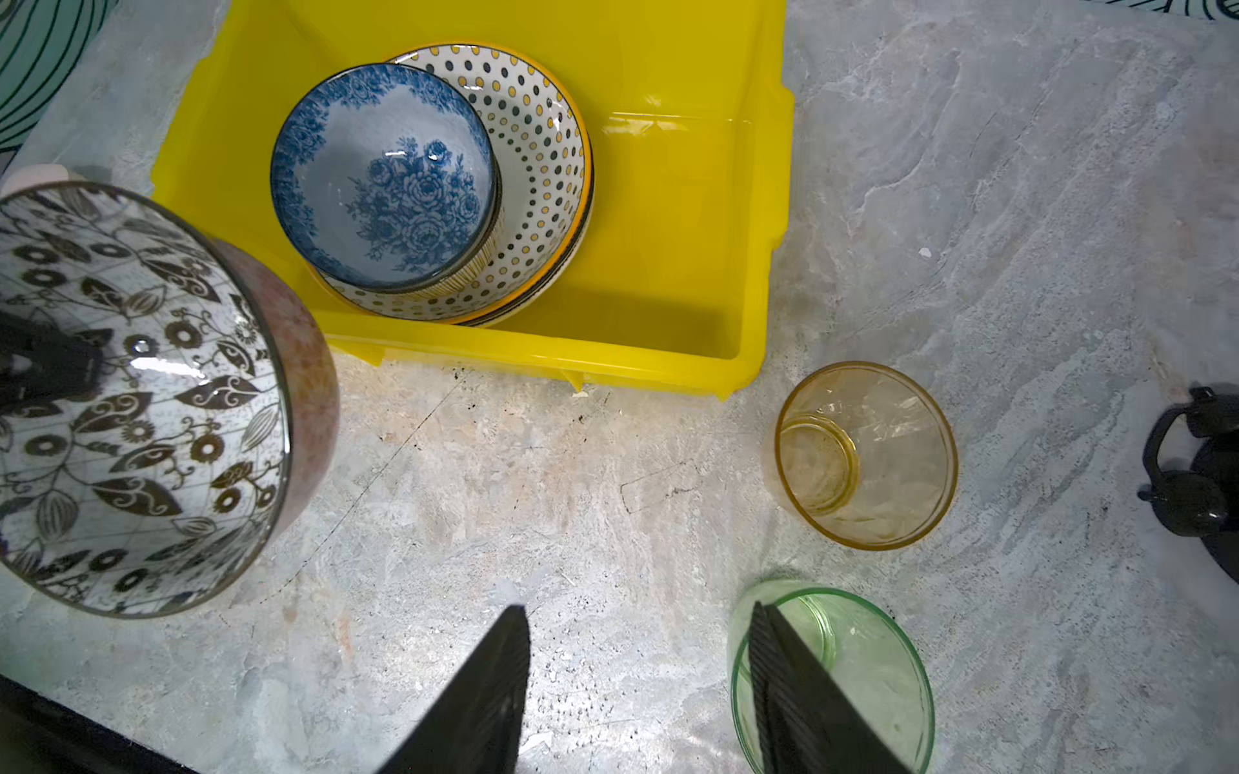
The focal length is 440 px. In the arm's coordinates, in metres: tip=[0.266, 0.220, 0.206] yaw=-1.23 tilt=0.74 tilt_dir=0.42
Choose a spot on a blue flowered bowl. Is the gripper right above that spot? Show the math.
Blue flowered bowl: at (384, 170)
Going straight down, the gripper lands at: (655, 548)
Offset right in the image ≈ -0.162 m
Offset up in the image ≈ 0.213 m
Image right, in the arm's axes = (cos(yaw), sin(yaw)) = (cos(-1.23), sin(-1.23)) = (0.334, -0.942)
Image up, in the arm's axes = (-sin(yaw), cos(yaw)) = (0.942, 0.334)
Move = offset right × image right + offset up × image up = -0.162 × (0.334, -0.942) + 0.213 × (0.942, 0.334) = (0.147, 0.224) m
Target = tip + move = (0.266, 0.220) + (0.147, 0.224) = (0.413, 0.444) m
Distance to move = √(0.147² + 0.224²) = 0.268 m
Lined up (within 0.02 m)? 0.268 ≥ 0.02, so no
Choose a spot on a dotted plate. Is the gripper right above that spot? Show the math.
Dotted plate: at (526, 111)
Going straight down, the gripper lands at: (655, 548)
Offset right in the image ≈ -0.089 m
Offset up in the image ≈ 0.290 m
Image right, in the arm's axes = (cos(yaw), sin(yaw)) = (cos(-1.23), sin(-1.23)) = (0.334, -0.942)
Image up, in the arm's axes = (-sin(yaw), cos(yaw)) = (0.942, 0.334)
Move = offset right × image right + offset up × image up = -0.089 × (0.334, -0.942) + 0.290 × (0.942, 0.334) = (0.243, 0.181) m
Target = tip + move = (0.266, 0.220) + (0.243, 0.181) = (0.509, 0.401) m
Distance to move = √(0.243² + 0.181²) = 0.303 m
Lined up (within 0.02 m)? 0.303 ≥ 0.02, so no
